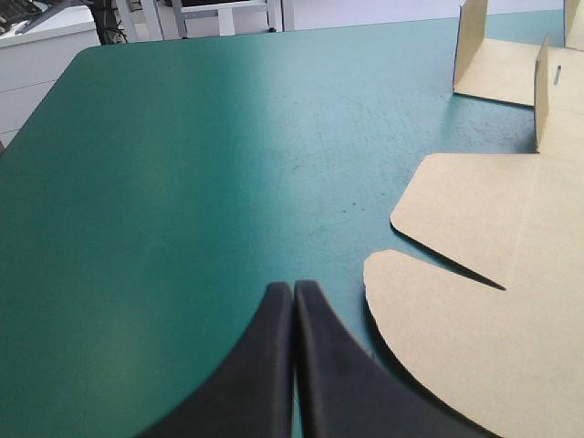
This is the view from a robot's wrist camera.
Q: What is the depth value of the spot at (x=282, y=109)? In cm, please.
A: approx. 54.0 cm
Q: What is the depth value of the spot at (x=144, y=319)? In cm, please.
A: approx. 32.4 cm
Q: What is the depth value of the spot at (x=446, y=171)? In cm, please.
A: approx. 43.3 cm
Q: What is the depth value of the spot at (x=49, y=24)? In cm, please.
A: approx. 135.0 cm
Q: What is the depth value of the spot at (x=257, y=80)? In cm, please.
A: approx. 60.3 cm
